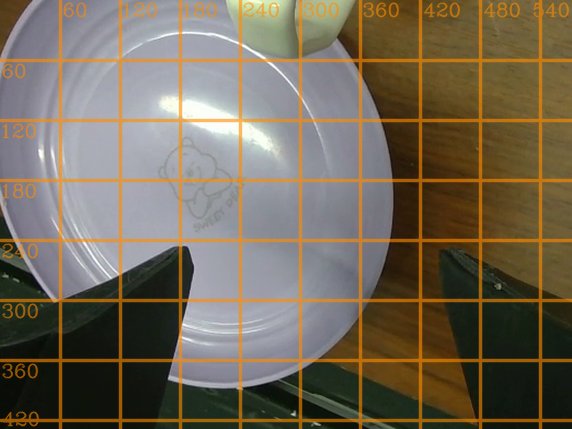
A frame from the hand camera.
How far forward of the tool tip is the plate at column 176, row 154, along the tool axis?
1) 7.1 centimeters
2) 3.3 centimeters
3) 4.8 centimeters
1

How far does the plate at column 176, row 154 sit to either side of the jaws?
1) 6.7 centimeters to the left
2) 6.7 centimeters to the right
1

